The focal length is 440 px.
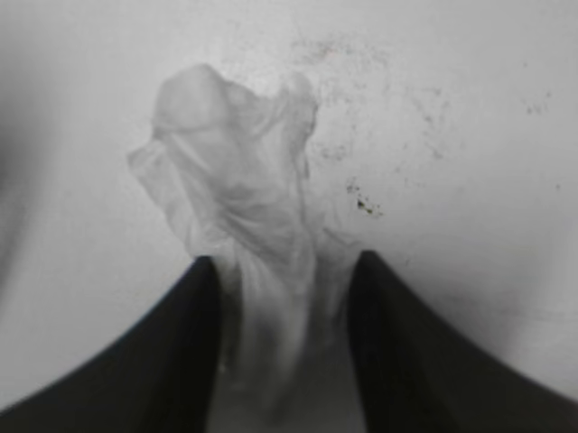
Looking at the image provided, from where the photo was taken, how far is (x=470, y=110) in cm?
10.5

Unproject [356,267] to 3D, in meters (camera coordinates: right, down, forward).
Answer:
(0.016, 0.016, 0.106)

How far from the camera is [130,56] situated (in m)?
0.11

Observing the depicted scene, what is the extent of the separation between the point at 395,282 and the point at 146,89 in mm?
74

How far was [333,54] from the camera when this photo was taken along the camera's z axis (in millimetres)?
104

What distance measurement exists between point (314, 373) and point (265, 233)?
37 millimetres

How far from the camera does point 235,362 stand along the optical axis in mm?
109

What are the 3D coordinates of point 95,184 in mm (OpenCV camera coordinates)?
(-47, -4, 106)

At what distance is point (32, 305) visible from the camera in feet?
0.36

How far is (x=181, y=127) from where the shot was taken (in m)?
0.10

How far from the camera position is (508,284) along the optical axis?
0.11 meters

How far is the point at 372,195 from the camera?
0.339 ft

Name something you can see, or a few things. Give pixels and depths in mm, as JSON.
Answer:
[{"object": "crumpled tissue scrap", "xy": [240, 225], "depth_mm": 104}]

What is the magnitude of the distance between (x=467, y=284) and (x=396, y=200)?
2.6 cm

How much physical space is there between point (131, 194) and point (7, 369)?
5.5 centimetres
